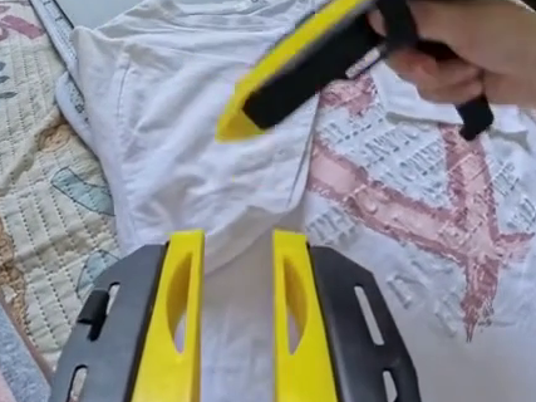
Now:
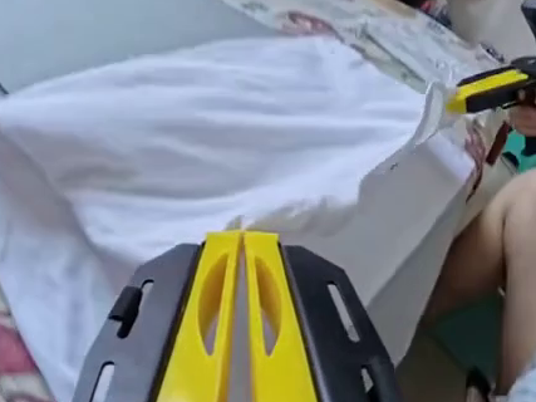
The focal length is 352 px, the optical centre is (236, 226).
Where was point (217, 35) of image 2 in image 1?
hidden
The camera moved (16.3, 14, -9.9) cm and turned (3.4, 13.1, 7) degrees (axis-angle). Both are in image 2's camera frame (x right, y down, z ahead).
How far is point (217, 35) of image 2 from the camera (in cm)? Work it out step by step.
In image 1: hidden, so can't triangulate
Estimated depth ≈ 54.5 cm
